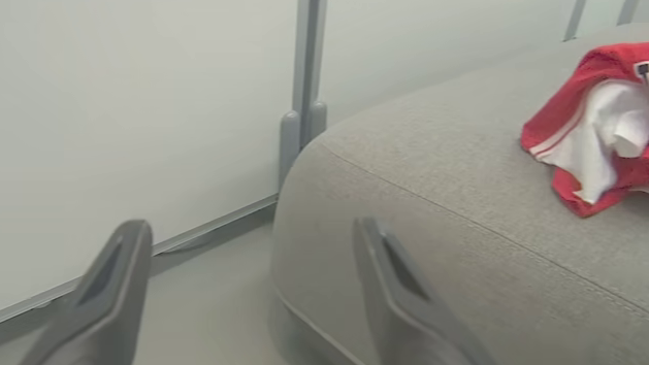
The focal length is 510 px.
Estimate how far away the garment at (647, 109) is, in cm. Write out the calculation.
True size ≈ 11.8 cm
Endpoints: (647, 43), (647, 192)
Apparent size = 192 - 43 = 149 px
Distance from the camera = focal length × true size / apparent size = 510 × 11.8 / 149 = 40.4 cm
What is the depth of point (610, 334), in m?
0.36
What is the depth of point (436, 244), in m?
0.46
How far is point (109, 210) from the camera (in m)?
0.75
